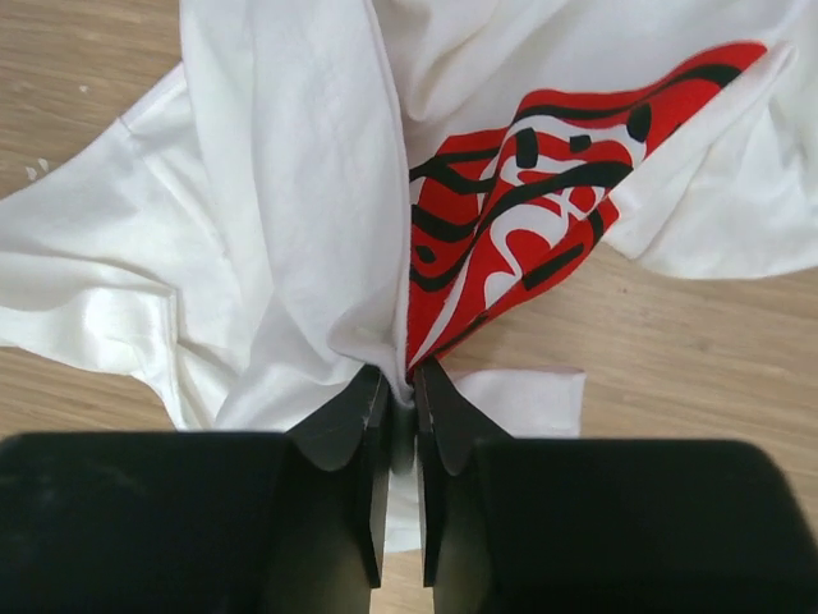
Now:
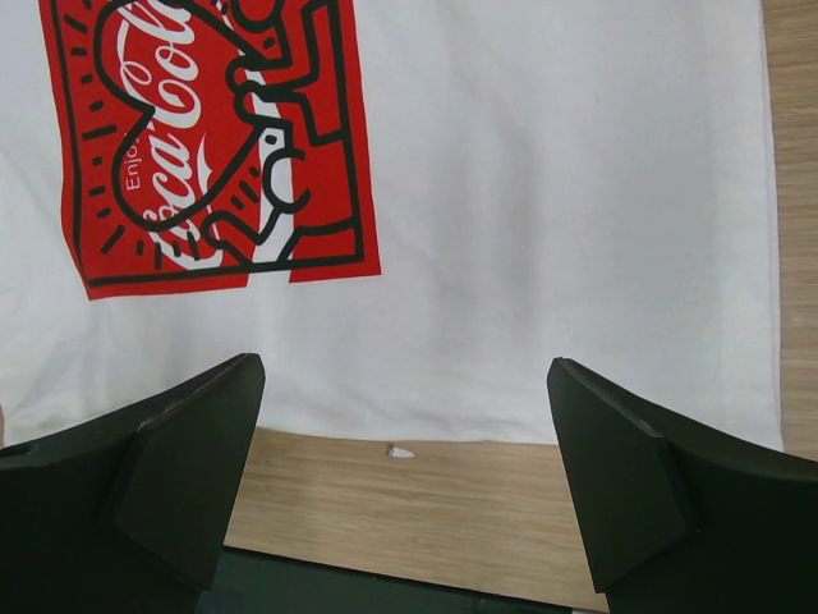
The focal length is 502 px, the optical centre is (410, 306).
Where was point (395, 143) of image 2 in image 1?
[659, 232]
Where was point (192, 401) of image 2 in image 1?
on the gripper
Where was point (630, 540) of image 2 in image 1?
on the gripper
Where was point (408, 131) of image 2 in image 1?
[681, 222]
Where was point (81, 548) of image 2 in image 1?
on the gripper
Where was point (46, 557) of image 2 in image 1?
on the gripper
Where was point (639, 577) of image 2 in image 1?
on the gripper
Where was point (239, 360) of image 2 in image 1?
on the gripper
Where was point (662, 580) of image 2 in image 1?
on the gripper
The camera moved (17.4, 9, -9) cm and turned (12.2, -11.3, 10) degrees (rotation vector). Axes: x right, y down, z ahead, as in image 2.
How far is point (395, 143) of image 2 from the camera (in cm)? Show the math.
Same point in image 1: (659, 232)
Lens distortion: small
Corrected for the turn = (659, 232) rotated by (-12.2, 11.3, -10) degrees = (781, 281)
Disparity in x = 781 − 395 = 386 px
Pixels from centre = 781 − 410 = 371 px
Depth = (focal length × move right − pixels from centre × move ahead) / disparity = (502 × 17.4 − 371 × (-9)) / 386 = (8734.8 − (-3339)) / 386 = 12073.8 / 386 = 31.3 cm
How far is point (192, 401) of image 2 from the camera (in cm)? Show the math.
Same point in image 1: it moves with the camera, so can't triangulate
Depth ≈ 10.2 cm
